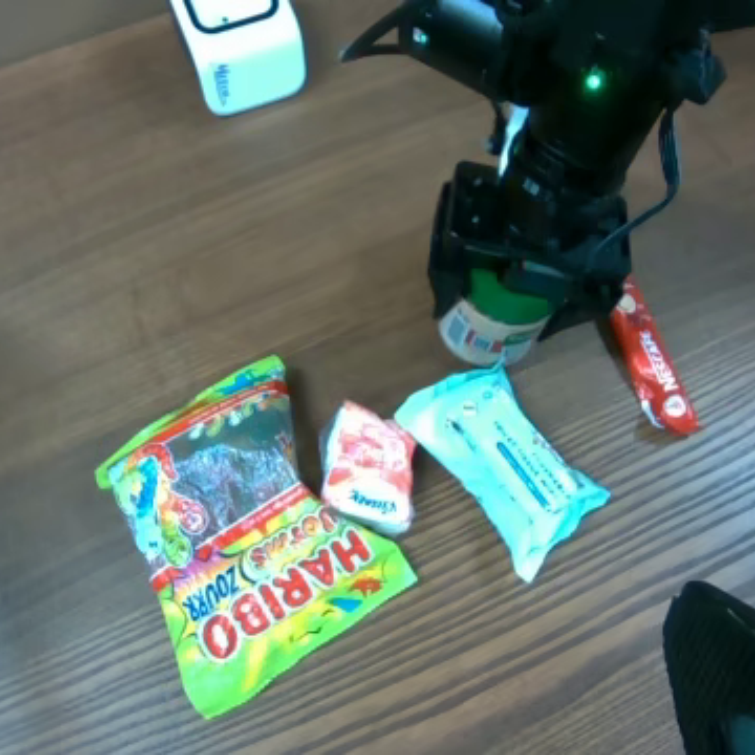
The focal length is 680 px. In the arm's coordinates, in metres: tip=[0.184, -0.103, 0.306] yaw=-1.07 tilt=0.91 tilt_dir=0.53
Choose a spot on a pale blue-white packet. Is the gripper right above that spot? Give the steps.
Pale blue-white packet: pixel (462, 416)
Going straight down, the gripper lands at: (343, 688)
Error right in the picture ≈ 0.071 m
Error up in the picture ≈ 0.150 m
Picture right, in the arm's axes = (cos(yaw), sin(yaw)) = (cos(-1.07), sin(-1.07)) = (0.480, -0.877)
Picture up, in the arm's axes = (-sin(yaw), cos(yaw)) = (0.877, 0.480)
Move = error right · picture right + error up · picture up = 0.071 · (0.480, -0.877) + 0.150 · (0.877, 0.480) = (0.166, 0.010) m
New position = tip + move = (0.184, -0.103) + (0.166, 0.010) = (0.350, -0.093) m
Distance to move = √(0.166² + 0.010²) = 0.166 m
Lined up (within 0.02 m)? 0.166 ≥ 0.02, so no
